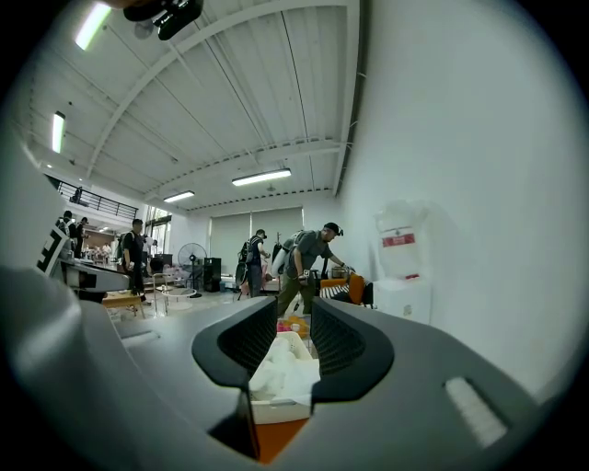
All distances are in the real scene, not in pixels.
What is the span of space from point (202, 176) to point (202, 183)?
59.3 centimetres

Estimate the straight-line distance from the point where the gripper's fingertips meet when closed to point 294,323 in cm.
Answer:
172.5

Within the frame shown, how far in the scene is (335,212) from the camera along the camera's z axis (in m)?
3.70

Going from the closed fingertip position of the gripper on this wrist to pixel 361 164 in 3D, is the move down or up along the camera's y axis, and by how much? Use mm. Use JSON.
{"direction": "up", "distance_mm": 951}

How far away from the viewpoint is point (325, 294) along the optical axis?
2.13 meters

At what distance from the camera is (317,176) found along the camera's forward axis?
10.318ft

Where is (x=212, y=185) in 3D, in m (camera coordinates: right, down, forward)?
(-2.058, -1.090, 3.046)

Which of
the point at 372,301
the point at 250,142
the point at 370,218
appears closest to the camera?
the point at 372,301

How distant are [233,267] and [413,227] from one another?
448.5 centimetres

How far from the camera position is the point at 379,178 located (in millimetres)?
1217

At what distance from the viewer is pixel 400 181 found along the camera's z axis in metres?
0.86

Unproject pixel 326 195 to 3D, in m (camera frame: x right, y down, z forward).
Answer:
(0.879, -0.970, 3.846)

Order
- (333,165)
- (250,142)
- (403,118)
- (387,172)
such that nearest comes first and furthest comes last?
(403,118)
(387,172)
(250,142)
(333,165)

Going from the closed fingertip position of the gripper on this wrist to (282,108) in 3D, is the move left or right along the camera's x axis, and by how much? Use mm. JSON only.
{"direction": "left", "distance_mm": 152}

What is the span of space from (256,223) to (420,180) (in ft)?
13.18

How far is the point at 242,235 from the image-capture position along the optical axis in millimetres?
4160

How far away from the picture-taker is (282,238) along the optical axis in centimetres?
399.9

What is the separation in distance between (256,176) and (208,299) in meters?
3.00

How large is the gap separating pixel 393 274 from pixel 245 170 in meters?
2.90

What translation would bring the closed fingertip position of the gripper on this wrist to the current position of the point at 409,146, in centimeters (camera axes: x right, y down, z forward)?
(75.1, -59.6, 56.9)

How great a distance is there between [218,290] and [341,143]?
4.69 m

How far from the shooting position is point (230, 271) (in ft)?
13.34

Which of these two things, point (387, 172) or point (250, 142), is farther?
point (250, 142)

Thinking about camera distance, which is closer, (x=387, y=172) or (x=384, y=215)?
(x=384, y=215)

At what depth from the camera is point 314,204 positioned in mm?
3882

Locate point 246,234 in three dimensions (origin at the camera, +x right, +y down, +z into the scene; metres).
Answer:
(-1.524, 0.146, 4.150)

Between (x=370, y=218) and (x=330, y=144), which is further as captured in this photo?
(x=330, y=144)
